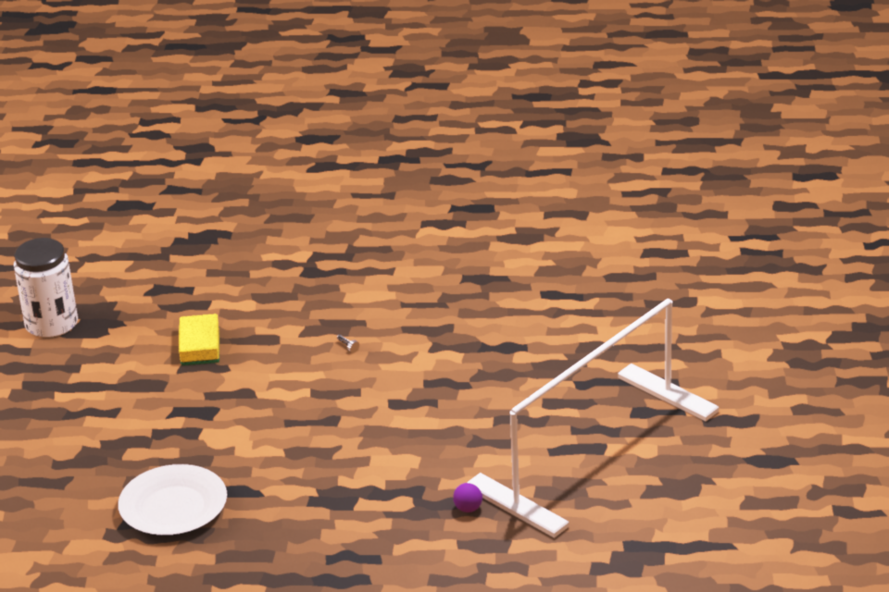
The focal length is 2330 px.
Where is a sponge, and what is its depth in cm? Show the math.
Pixel: (199, 339)
Edges: (180, 339), (219, 339)
Size in the image = 219 − 180 = 39 px
Physical size ≈ 5.8 cm
Depth = focal length × physical size / size in the image = 2330 × 5.8 / 39 = 346.5 cm
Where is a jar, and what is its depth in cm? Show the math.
Pixel: (45, 288)
Edges: (37, 239), (53, 336)
Size in the image = √((53 − 37)² + (336 − 239)²) = 98 px
Physical size ≈ 14.9 cm
Depth = focal length × physical size / size in the image = 2330 × 14.9 / 98 = 354.3 cm
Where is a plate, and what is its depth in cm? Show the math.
Pixel: (172, 499)
Edges: (118, 508), (225, 490)
Size in the image = √((225 − 118)² + (508 − 490)²) = 109 px
Physical size ≈ 14.6 cm
Depth = focal length × physical size / size in the image = 2330 × 14.6 / 109 = 312.1 cm
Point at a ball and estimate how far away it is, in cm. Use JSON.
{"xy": [468, 497], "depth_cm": 312.3}
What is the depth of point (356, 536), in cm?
311.8
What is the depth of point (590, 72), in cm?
411.2
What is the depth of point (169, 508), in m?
3.177
